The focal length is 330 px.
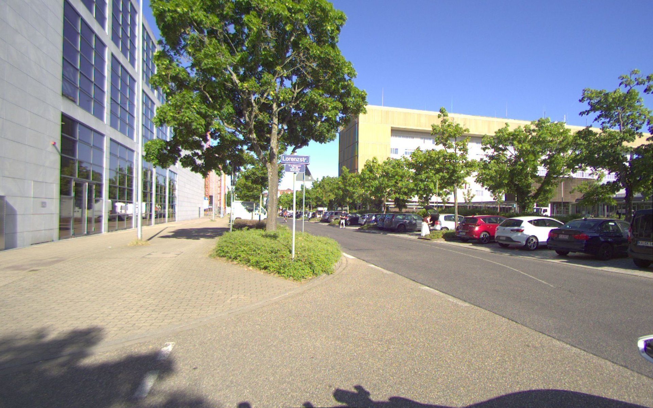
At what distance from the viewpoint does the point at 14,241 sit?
11.5m

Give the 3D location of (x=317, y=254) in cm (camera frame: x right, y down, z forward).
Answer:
(-28, 116, 833)

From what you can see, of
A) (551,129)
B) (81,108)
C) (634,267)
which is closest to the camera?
(634,267)

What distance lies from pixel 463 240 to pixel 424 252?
22.1 feet

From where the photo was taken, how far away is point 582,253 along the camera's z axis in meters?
12.8

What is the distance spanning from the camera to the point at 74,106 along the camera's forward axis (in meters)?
15.4

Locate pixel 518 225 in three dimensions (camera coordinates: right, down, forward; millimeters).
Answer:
(8435, 828, 14940)

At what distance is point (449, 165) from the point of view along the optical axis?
777 inches

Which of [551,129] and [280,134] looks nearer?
[280,134]

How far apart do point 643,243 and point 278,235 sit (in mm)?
11077

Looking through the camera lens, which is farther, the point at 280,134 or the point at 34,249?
the point at 280,134

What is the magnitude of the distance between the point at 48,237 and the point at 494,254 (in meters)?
17.5

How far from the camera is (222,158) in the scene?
519 inches

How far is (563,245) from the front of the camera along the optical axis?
40.8ft

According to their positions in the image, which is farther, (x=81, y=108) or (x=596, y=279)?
(x=81, y=108)

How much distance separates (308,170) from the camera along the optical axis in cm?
1400

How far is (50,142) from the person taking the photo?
13.5 metres

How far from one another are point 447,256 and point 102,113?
19157 millimetres

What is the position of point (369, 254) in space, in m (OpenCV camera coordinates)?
(1.40, 1.60, 11.70)

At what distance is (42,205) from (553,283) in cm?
1708

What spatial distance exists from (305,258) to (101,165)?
1615 cm

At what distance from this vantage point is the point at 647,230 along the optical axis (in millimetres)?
9868

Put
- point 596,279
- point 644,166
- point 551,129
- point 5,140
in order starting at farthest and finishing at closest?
point 551,129
point 644,166
point 5,140
point 596,279
